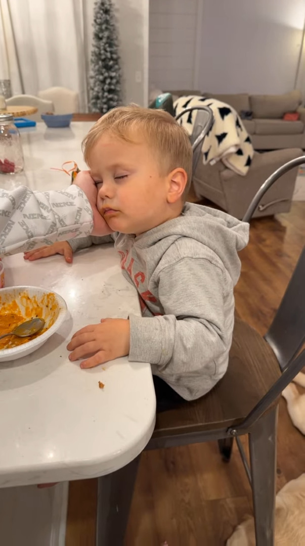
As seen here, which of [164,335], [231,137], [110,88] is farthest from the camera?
[110,88]

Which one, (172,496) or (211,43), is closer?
(172,496)

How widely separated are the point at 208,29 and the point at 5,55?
2756 mm

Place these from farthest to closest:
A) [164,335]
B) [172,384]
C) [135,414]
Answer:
1. [172,384]
2. [164,335]
3. [135,414]

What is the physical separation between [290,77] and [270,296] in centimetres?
494

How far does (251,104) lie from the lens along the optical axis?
520 centimetres

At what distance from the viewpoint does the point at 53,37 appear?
4.18m

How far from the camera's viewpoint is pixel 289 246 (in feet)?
9.00

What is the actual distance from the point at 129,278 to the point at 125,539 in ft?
2.61

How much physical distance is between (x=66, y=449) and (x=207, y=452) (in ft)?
3.41

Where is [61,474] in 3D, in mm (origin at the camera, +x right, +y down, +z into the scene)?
(-88, 195, 364)

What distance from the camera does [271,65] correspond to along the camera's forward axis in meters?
5.57

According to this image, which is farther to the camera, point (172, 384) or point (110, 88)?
point (110, 88)

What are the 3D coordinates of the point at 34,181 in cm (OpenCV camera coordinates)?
(-34, -26, 109)

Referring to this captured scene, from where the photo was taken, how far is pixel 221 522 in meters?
1.08

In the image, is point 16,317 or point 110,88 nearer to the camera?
point 16,317

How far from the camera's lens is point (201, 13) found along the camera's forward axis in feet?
16.4

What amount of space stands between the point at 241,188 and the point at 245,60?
3.58 m

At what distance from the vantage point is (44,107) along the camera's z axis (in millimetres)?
3068

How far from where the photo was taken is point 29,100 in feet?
9.75

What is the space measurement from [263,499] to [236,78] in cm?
590

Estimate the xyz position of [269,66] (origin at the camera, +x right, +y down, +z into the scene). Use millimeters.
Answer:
(1739, -3063, 5578)

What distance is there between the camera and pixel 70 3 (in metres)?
4.05
